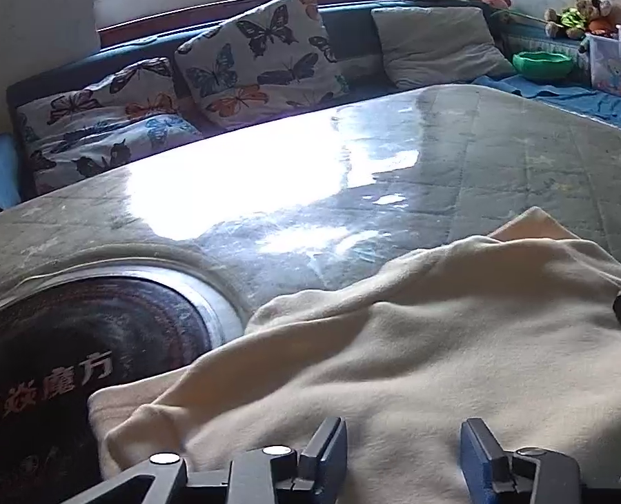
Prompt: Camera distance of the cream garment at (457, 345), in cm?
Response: Estimated at 19.7 cm.

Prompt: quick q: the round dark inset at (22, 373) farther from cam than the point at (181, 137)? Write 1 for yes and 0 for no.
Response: 0

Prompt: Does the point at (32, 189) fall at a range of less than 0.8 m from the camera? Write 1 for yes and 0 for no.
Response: 0

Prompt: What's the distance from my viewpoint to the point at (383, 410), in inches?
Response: Maybe 6.7 in.

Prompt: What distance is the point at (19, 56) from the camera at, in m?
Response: That's 1.682 m.

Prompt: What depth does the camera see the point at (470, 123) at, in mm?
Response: 534 mm from the camera.

